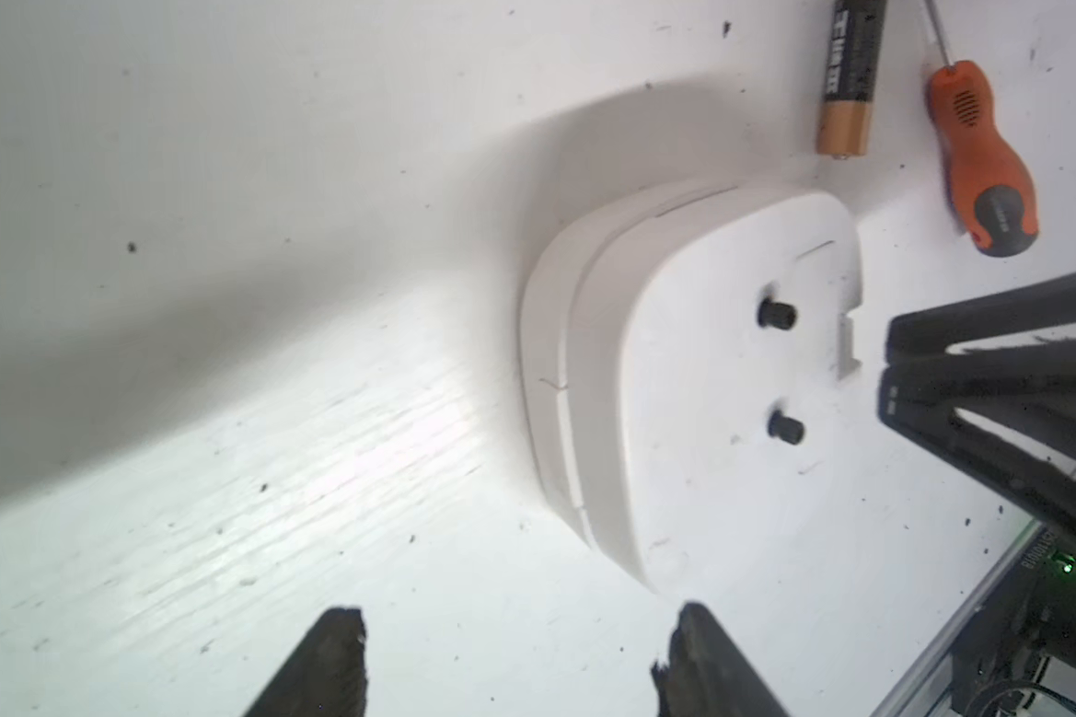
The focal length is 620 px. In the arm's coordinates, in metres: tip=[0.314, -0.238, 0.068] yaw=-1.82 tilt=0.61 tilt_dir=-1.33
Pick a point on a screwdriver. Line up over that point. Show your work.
Screwdriver: pixel (988, 174)
Where the gripper would land: (390, 475)
Gap right in the image ≈ 0.239 m
Gap up in the image ≈ 0.061 m
Image right, in the arm's axes = (cos(yaw), sin(yaw)) = (cos(-1.82), sin(-1.82)) = (-0.247, -0.969)
Image up, in the arm's axes = (-sin(yaw), cos(yaw)) = (0.969, -0.247)
Move = gap right × image right + gap up × image up = 0.239 × (-0.247, -0.969) + 0.061 × (0.969, -0.247) = (0.000, -0.247) m
Target = tip + move = (0.314, -0.238) + (0.000, -0.247) = (0.314, -0.485) m
Distance to move = √(0.000² + (-0.247)²) = 0.247 m
Lined up before the move (within 0.02 m)? 0.247 ≥ 0.02, so no
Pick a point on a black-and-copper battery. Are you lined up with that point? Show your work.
Black-and-copper battery: pixel (859, 13)
Where the gripper would land: (390, 475)
Gap right in the image ≈ 0.152 m
Gap up in the image ≈ 0.108 m
Image right, in the arm's axes = (cos(yaw), sin(yaw)) = (cos(-1.82), sin(-1.82)) = (-0.247, -0.969)
Image up, in the arm's axes = (-sin(yaw), cos(yaw)) = (0.969, -0.247)
Move = gap right × image right + gap up × image up = 0.152 × (-0.247, -0.969) + 0.108 × (0.969, -0.247) = (0.067, -0.174) m
Target = tip + move = (0.314, -0.238) + (0.067, -0.174) = (0.381, -0.412) m
Distance to move = √(0.067² + (-0.174)²) = 0.186 m
Lined up (within 0.02 m)? 0.186 ≥ 0.02, so no
